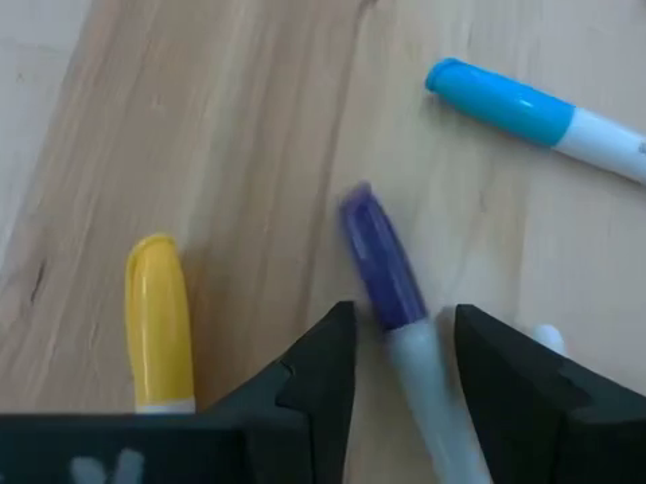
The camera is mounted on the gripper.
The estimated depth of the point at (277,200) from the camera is 11cm.
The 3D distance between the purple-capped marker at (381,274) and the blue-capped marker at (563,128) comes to 6cm.
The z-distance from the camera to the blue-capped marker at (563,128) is 10cm.
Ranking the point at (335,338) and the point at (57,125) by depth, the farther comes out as the point at (57,125).
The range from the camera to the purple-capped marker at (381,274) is 10cm.
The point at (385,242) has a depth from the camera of 10cm.
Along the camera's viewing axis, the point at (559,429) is 6cm out.
